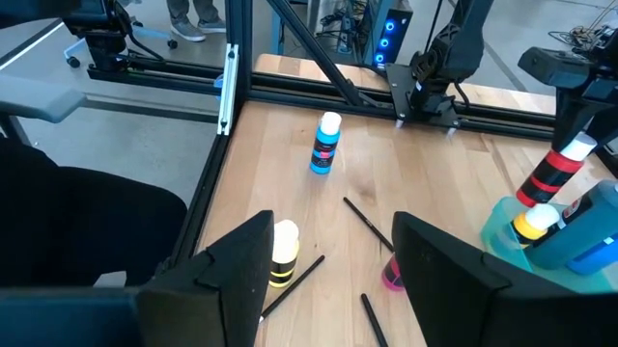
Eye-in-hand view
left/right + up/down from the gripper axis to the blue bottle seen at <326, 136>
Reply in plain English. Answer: The in-plane displacement from the gripper axis to the blue bottle seen at <326, 136> amounts to 1.6 centimetres right and 5.4 centimetres down.
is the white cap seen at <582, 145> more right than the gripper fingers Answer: Yes
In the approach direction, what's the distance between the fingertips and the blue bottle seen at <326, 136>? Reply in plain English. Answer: Along where the gripper points, the separation between its tips and the blue bottle seen at <326, 136> is 33.6 centimetres.
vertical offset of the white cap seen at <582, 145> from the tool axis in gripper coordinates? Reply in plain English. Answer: In the gripper's own frame, the vertical correction needed to align with the white cap seen at <582, 145> is 3.4 centimetres down.
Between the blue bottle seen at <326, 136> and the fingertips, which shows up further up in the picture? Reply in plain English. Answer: In the picture, the blue bottle seen at <326, 136> appears further up.
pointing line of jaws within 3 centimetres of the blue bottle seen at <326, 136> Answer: No
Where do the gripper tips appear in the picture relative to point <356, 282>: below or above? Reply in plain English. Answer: In the picture, the gripper tips are above point <356, 282>.
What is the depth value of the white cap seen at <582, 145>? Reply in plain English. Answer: From the viewpoint of this photo, the white cap seen at <582, 145> is 32.9 centimetres away.
